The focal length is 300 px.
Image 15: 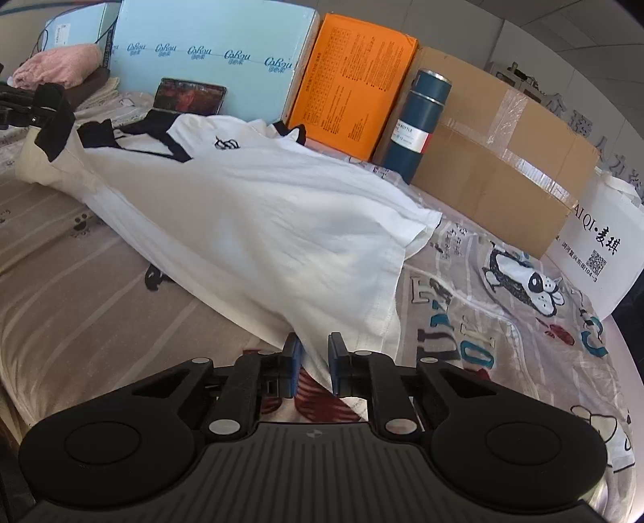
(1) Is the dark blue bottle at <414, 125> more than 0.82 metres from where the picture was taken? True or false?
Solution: False
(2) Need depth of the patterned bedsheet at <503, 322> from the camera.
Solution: About 0.270 metres
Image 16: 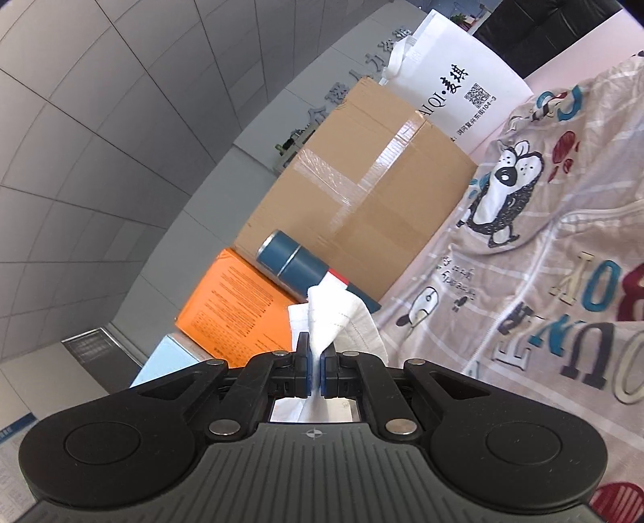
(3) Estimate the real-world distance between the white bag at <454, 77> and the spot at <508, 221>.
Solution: About 0.367 metres
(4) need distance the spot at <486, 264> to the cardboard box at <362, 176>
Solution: About 0.282 metres
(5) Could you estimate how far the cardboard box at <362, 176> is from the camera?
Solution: About 0.491 metres
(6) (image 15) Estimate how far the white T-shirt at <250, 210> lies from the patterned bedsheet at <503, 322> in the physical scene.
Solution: About 0.283 metres
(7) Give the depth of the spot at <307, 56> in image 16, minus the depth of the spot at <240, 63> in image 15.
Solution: 3.172 metres
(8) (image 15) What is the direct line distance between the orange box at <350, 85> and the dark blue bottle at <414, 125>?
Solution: About 0.172 metres
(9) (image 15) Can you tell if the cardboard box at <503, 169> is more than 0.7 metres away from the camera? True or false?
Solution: False
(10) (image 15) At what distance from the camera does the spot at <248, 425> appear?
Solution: About 0.056 metres
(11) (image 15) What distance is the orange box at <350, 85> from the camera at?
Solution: About 0.506 metres
